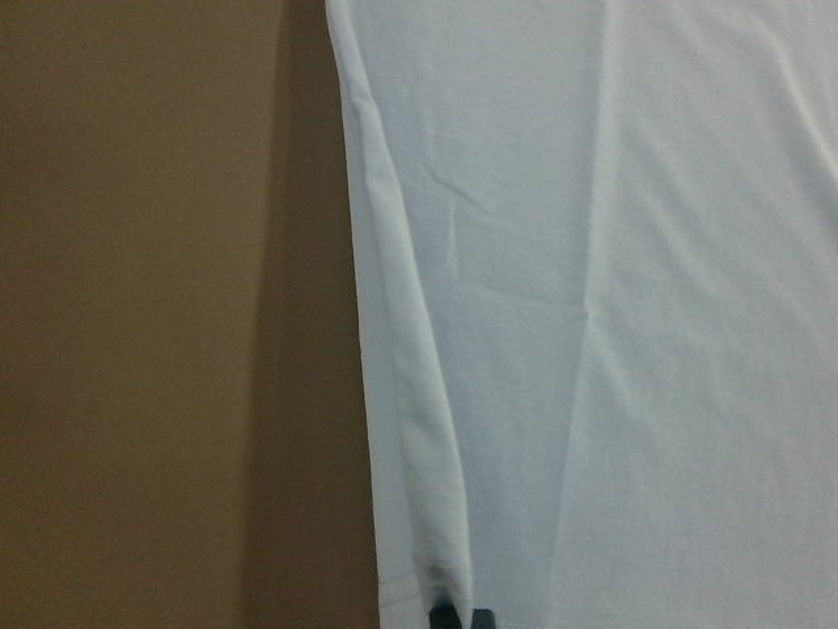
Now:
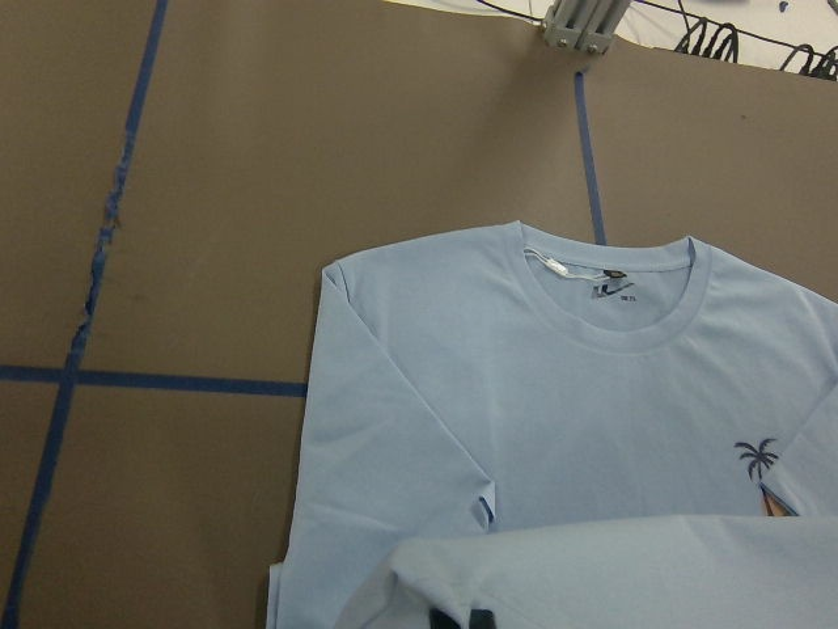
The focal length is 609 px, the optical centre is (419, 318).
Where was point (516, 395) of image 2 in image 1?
out of view
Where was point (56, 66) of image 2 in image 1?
out of view
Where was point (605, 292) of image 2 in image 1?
out of view
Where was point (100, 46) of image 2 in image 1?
out of view
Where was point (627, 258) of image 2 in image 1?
out of view
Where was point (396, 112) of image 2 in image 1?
out of view
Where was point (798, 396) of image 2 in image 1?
out of view
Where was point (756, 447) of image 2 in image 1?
out of view
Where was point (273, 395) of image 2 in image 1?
out of view
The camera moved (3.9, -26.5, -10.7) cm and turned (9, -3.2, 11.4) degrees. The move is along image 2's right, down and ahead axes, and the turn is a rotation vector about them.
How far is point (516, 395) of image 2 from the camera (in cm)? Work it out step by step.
In image 1: out of view, so can't triangulate
Estimated depth ≈ 45.8 cm
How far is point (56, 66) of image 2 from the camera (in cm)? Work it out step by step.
In image 1: out of view, so can't triangulate
Estimated depth ≈ 50.2 cm
